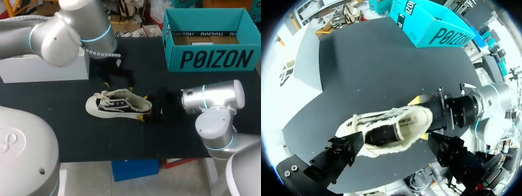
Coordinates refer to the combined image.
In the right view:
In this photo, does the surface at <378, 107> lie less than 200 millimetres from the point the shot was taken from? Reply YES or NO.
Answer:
NO
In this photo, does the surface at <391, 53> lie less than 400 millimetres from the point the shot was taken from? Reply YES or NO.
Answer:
YES
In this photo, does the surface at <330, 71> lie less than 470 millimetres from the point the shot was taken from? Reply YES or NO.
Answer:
YES
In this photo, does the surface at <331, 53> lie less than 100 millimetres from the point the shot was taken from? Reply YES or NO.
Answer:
NO
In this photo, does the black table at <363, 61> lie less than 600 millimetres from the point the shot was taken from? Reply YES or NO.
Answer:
YES
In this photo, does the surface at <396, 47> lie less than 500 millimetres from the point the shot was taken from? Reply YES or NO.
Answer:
YES
